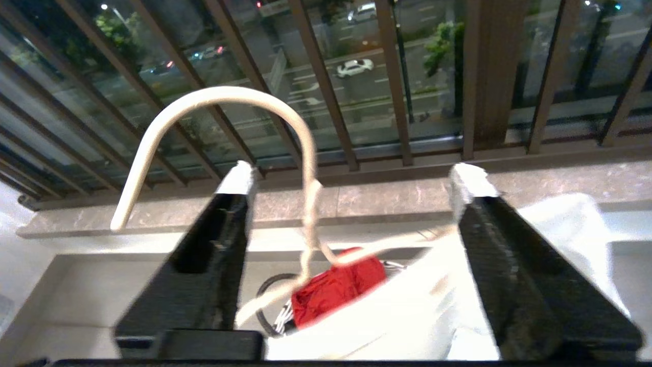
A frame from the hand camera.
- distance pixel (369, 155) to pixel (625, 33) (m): 0.511
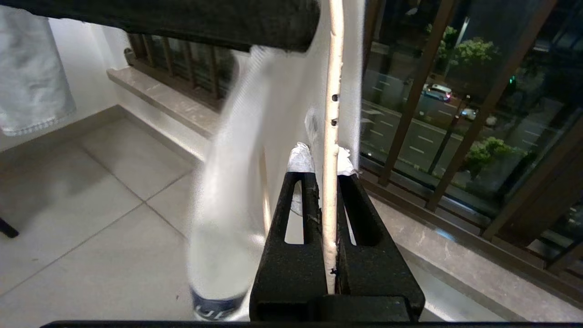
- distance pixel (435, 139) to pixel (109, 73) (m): 1.338
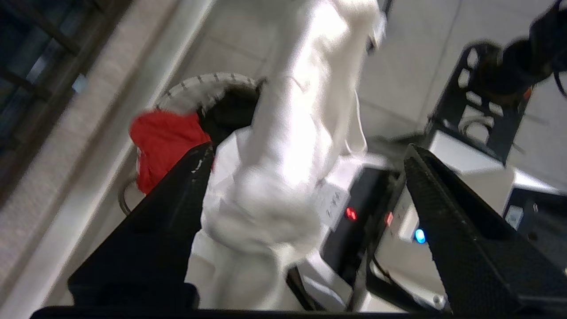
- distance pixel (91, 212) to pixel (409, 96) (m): 1.121
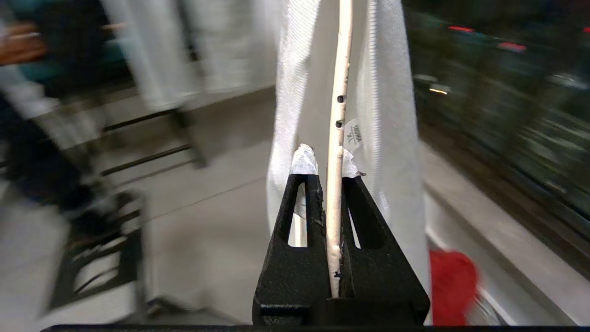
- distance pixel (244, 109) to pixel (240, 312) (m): 1.077
